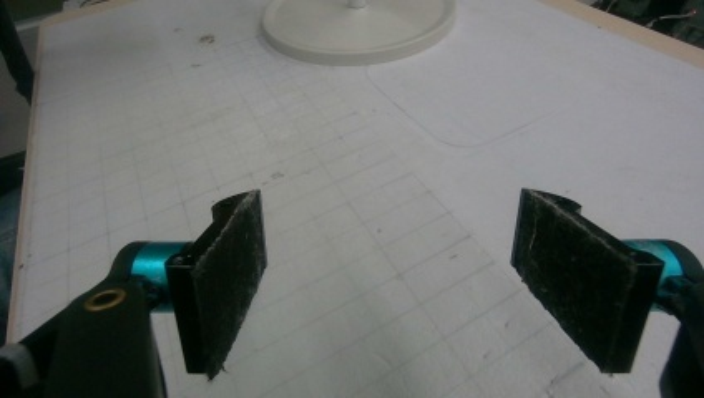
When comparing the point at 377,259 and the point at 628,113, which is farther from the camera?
the point at 628,113

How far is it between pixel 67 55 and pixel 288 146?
1.030 feet

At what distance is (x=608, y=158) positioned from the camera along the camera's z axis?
0.770 ft

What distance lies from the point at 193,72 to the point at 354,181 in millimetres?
220

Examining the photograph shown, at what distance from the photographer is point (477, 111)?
276 millimetres

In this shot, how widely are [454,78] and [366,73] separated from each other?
0.076 m

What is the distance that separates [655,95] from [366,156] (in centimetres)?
22.7

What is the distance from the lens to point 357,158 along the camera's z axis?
0.253 m

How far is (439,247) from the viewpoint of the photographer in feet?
0.662

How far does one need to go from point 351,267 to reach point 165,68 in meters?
0.294

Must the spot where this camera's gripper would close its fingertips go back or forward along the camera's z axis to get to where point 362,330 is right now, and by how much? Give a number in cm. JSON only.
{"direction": "forward", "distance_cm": 6.3}

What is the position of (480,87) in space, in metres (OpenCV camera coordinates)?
(0.107, -0.093, 0.296)

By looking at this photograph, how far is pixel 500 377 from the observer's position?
0.158 meters

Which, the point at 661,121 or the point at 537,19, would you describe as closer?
the point at 661,121

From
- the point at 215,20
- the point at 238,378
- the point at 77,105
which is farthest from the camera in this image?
the point at 215,20

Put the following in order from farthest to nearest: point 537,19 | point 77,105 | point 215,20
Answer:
point 215,20, point 537,19, point 77,105

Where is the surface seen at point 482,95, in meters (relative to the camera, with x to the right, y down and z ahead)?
(0.105, -0.084, 0.288)

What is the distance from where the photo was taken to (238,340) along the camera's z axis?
0.177 meters

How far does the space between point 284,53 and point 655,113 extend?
1.019 feet

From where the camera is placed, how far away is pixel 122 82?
345mm

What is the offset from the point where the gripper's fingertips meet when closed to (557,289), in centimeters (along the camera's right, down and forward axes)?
(4.0, 1.3, -2.8)

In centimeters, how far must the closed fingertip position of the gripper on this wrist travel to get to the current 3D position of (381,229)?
10.1

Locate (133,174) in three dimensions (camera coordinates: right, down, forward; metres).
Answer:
(-0.158, -0.018, 0.260)

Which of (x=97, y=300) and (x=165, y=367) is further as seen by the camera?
(x=165, y=367)

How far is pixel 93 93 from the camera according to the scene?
0.336m

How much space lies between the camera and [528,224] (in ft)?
0.315

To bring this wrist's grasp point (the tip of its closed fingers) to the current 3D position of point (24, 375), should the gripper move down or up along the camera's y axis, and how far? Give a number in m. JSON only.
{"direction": "down", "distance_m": 0.020}
